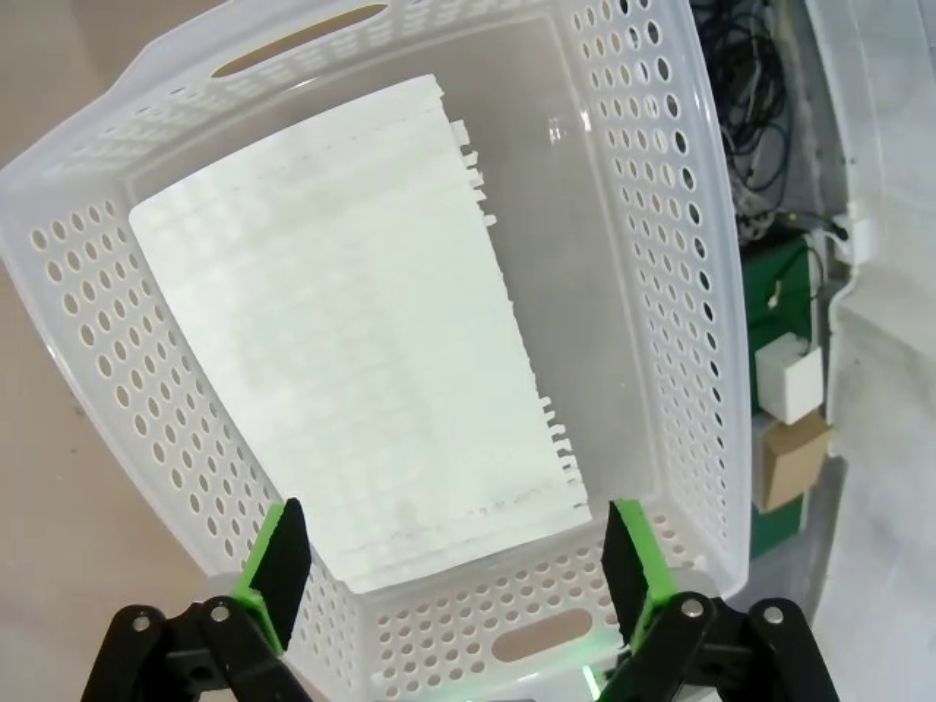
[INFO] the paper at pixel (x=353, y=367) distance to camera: 22.4 centimetres.
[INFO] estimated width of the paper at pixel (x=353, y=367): 13.4 centimetres.
